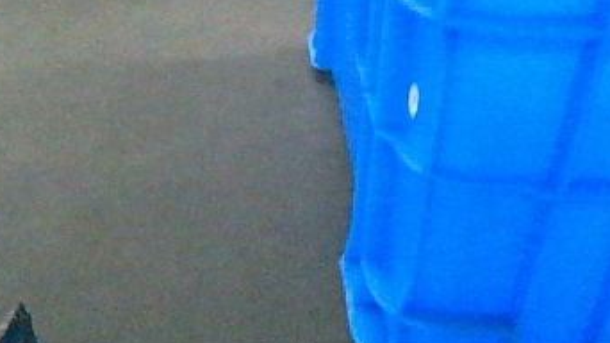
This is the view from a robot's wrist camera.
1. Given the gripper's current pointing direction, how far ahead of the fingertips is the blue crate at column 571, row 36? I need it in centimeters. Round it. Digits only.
10
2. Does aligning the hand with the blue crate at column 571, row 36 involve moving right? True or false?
true
